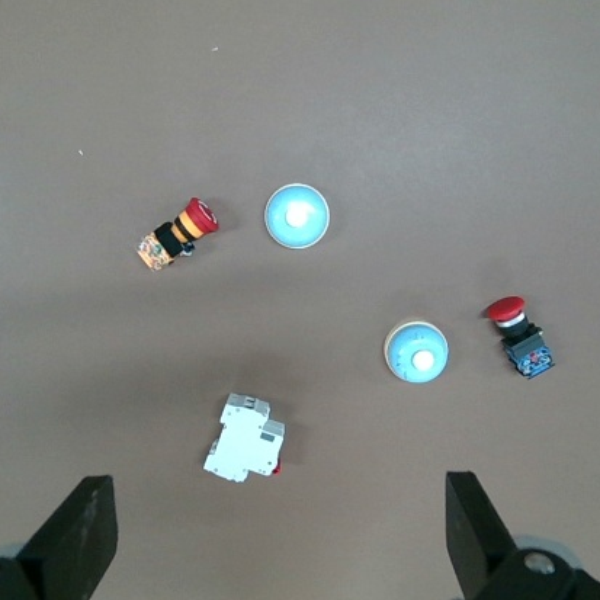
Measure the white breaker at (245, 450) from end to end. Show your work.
Actual size ≈ 8.3 cm
Edges: (235, 482), (262, 402)
Size in the image = √((262 − 235)² + (482 − 402)²) = 84 px
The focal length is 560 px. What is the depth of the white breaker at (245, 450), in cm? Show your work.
Depth = focal length × actual size / size in the image = 560 × 8.3 / 84 = 55.3 cm
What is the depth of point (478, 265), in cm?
57.3
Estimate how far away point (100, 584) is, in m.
0.613
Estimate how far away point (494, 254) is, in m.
0.572
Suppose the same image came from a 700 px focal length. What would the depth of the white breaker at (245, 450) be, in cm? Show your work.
Depth = focal length × actual size / size in the image = 700 × 8.3 / 84 = 69.2 cm
